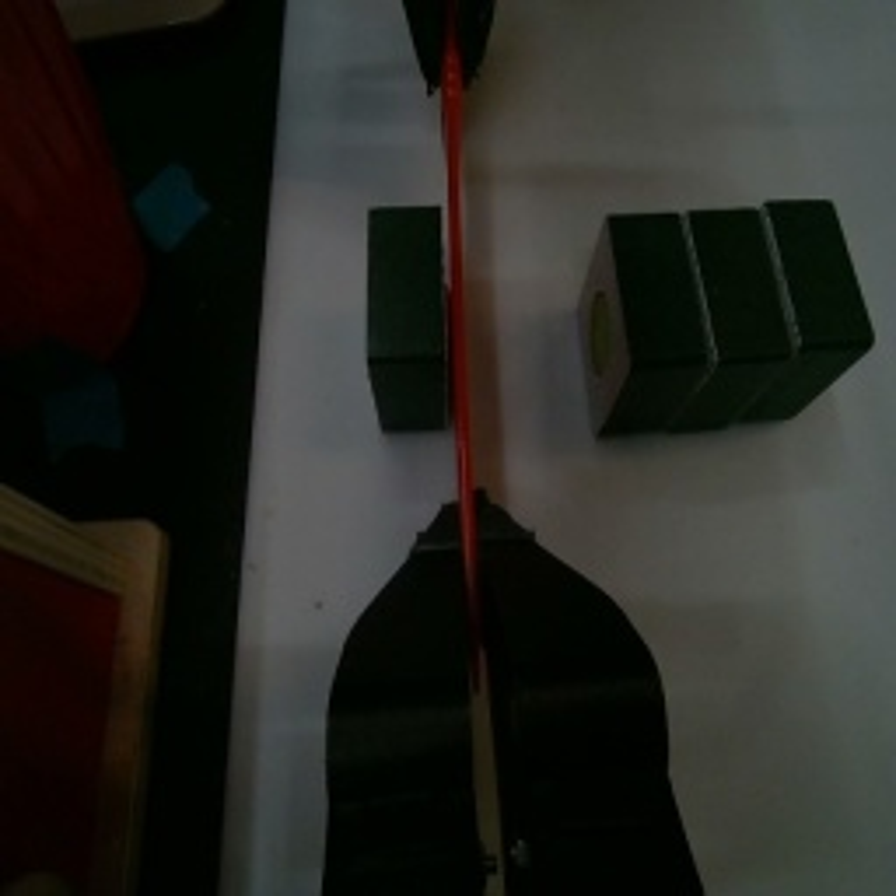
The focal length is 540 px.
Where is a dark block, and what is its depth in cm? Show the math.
Location: (397, 379)
Endpoints: (369, 318), (442, 318)
Size in pixels = 442 − 369 = 73 px
Physical size ≈ 1.8 cm
Depth = focal length × physical size ÷ size in pixels = 540 × 1.8 ÷ 73 = 13.3 cm
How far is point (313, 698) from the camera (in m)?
0.143
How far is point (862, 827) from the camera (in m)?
0.139
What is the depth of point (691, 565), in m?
0.154
